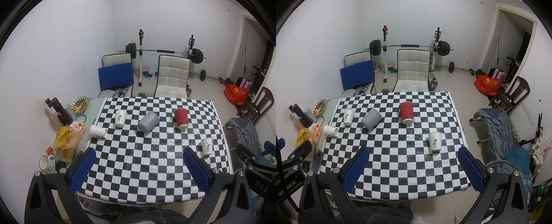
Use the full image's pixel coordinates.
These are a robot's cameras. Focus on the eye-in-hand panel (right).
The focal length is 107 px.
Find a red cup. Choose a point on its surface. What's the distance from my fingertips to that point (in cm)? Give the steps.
Where the fingertips would meet: at (414, 146), depth ≈ 12.9 cm
Red cup: at (406, 112), depth ≈ 59.3 cm
Ahead = object depth - fingertip depth = 59.3 - 12.9 = 46.4 cm
Right of the fingertips ≈ -3.9 cm
Down from the fingertips ≈ -5.9 cm
Total distance = sqrt(ahead^2 + right^2 + down^2) = sqrt(46.4^2 + (-3.9)^2 + (-5.9)^2) = 46.9 cm
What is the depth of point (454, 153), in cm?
53.1
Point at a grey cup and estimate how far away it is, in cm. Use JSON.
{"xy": [371, 118], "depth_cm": 55.1}
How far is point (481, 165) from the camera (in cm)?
7.6
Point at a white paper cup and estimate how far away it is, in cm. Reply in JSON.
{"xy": [330, 131], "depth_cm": 49.2}
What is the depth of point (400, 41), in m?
1.831
